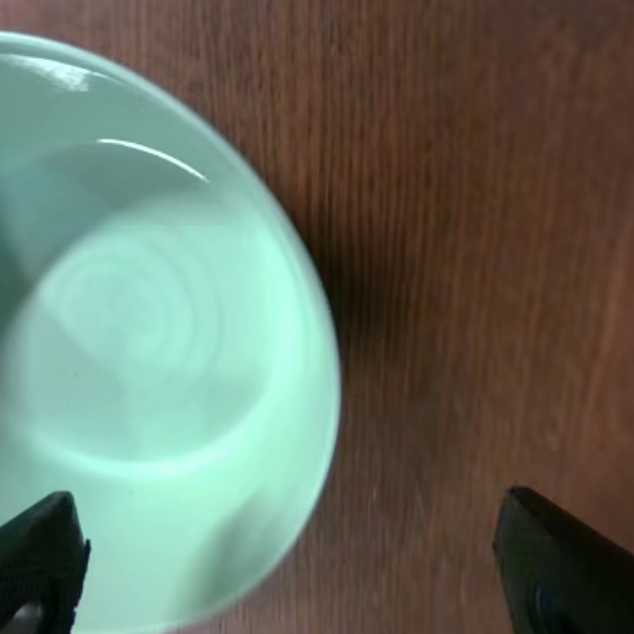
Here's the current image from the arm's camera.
### Determine the left-right offset of the mint bowl seen at x=32, y=302 from the fingertips. Reply in plain English.
67 mm left to line up with the mint bowl seen at x=32, y=302.

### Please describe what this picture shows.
The picture shows a pale mint-green bowl, partly out of frame at the left, on a brown wood-grain surface, with two dark gripper fingers at the lower edges.

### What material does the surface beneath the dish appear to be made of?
The surface appears to be made of dark brown wood or a wood-grain material.

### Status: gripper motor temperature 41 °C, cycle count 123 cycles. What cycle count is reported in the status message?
123 cycles.

